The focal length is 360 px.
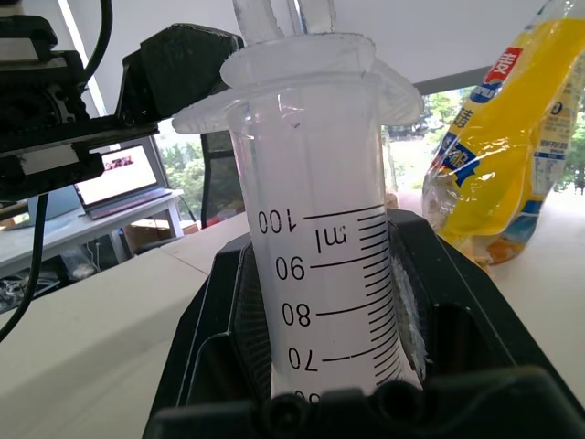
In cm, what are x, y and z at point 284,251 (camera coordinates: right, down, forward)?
(-0.1, 0.7, 7.5)

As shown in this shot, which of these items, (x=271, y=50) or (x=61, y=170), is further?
(x=61, y=170)

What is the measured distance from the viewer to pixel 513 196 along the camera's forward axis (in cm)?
25.4

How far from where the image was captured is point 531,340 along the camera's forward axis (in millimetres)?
60

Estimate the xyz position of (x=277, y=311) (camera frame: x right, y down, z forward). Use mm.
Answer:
(-2, 20, 79)

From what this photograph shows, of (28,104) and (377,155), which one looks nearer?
(377,155)

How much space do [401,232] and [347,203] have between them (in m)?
0.014

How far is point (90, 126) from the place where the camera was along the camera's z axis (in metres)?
0.133

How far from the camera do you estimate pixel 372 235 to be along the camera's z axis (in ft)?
0.249

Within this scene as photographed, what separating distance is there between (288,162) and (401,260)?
32mm

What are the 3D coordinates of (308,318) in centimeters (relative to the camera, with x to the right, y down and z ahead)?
(0.4, 2.1, 7.6)

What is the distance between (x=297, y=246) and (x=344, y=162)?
1.9 centimetres

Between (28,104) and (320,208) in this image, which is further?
(28,104)

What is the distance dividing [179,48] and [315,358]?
0.347 feet

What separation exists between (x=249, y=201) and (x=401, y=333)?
0.048 meters

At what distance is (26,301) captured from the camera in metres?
0.215

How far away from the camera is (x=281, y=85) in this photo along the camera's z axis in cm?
7.0

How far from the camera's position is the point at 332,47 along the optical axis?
6.9 centimetres

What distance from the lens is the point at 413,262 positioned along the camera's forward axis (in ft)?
0.226

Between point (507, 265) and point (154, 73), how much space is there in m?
0.348

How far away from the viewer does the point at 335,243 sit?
7.3cm
